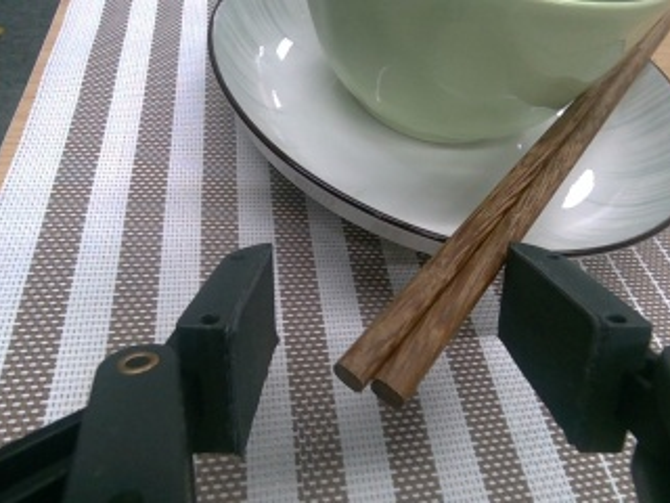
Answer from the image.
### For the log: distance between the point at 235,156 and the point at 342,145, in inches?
About 1.5 in apart.

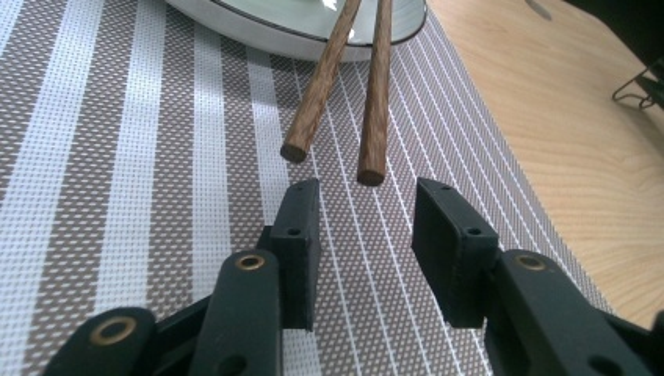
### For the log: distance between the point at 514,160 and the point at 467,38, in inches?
About 5.3 in apart.

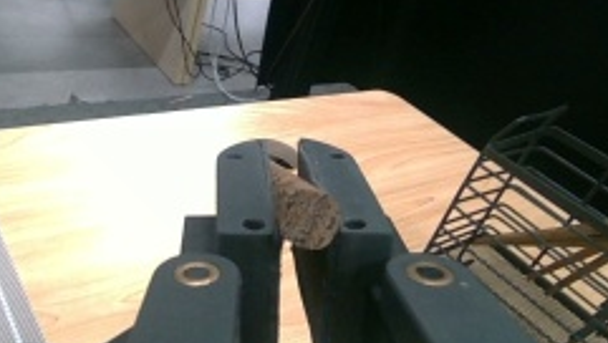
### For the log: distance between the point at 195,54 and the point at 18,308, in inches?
About 67.6 in apart.

